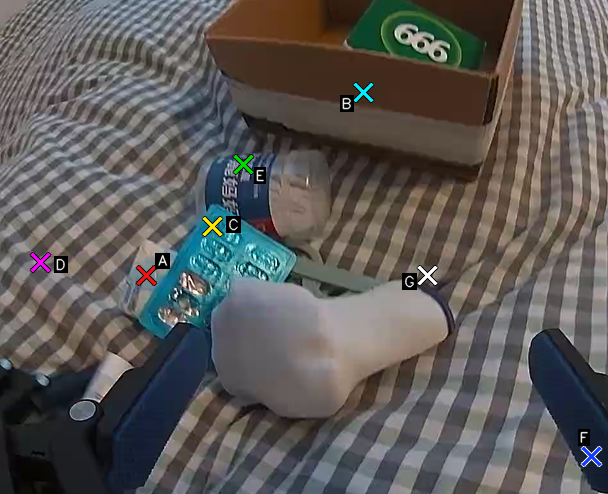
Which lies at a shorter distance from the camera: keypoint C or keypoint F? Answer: Keypoint F
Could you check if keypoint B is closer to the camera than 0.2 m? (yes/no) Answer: No
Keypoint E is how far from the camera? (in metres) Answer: 0.270 m
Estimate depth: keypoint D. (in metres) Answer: 0.240 m
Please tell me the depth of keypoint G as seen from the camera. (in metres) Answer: 0.259 m
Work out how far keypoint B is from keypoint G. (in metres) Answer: 0.131 m
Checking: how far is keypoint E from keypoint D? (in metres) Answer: 0.167 m
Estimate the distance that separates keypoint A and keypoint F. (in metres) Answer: 0.256 m
